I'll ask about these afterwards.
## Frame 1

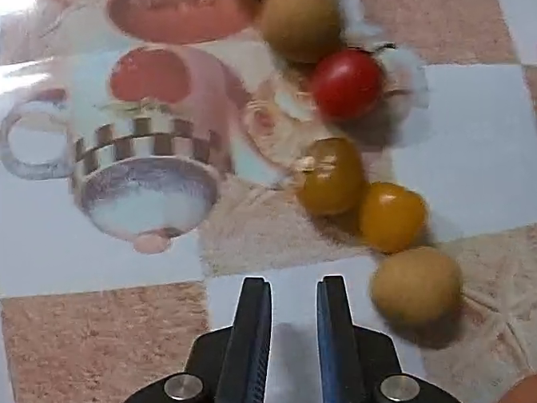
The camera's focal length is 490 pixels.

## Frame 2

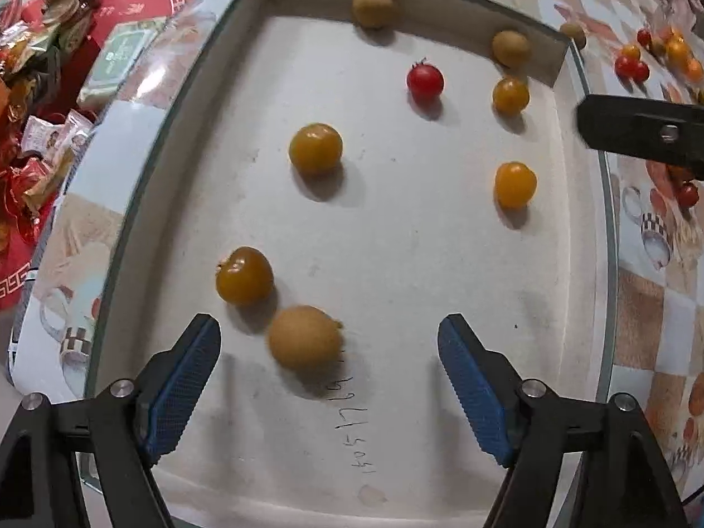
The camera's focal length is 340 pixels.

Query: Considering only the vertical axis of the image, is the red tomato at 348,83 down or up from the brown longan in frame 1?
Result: Up.
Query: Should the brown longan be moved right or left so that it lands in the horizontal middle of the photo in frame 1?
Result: Left.
